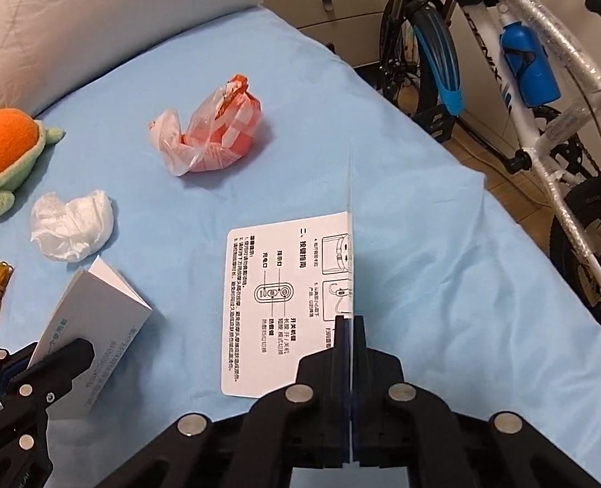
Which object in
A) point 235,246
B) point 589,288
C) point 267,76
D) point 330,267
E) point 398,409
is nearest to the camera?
point 398,409

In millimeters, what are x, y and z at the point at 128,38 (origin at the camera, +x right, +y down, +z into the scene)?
(-288, -322, 422)

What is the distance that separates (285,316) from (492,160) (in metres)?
0.940

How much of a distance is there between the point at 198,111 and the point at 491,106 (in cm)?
90.2

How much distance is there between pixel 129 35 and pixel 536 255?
59.9 centimetres

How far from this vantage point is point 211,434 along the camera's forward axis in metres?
0.067

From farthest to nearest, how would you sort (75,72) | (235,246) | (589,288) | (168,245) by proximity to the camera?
(589,288) > (75,72) > (168,245) > (235,246)

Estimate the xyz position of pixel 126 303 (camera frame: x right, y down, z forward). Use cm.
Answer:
(-9.7, 3.2, 16.9)

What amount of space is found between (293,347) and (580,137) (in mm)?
644

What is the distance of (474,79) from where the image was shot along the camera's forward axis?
816 millimetres

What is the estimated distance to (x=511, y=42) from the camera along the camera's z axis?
0.404 meters

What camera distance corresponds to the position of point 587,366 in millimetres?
136

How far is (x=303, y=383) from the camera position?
0.089 meters

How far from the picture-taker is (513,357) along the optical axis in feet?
0.499

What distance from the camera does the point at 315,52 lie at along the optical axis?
0.370 m

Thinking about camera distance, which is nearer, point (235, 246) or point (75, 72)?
point (235, 246)

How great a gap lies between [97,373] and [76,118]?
38.8 centimetres

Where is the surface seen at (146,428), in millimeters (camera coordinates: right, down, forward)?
(-92, 104, 161)

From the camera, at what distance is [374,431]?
0.069 m

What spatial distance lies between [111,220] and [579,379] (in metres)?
0.344

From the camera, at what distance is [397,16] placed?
0.608m

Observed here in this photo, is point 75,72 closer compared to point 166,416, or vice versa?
point 166,416

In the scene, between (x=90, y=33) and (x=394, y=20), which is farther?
(x=394, y=20)
